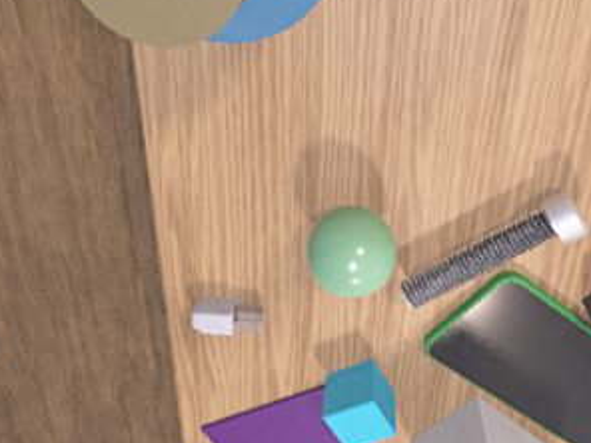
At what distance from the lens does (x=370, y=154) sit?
27.1 centimetres

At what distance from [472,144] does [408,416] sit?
190mm

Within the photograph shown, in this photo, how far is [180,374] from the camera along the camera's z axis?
1.212ft

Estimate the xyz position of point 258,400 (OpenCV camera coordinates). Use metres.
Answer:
(-0.019, 0.105, 0.376)

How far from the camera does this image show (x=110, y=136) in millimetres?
993

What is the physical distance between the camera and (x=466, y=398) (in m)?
0.358

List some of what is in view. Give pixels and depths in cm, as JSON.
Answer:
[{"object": "bolt", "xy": [498, 250], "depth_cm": 27.3}, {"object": "phone", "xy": [538, 364], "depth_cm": 32.5}, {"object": "plug", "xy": [226, 316], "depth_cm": 32.0}, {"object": "ball", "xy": [352, 252], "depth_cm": 25.6}]

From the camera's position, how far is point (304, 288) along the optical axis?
1.058 feet

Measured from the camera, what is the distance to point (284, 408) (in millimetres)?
374

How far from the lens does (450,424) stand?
0.361 meters

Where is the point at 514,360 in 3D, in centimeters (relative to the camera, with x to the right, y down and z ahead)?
(12.4, 7.7, 32.5)

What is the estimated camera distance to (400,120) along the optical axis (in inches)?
10.20
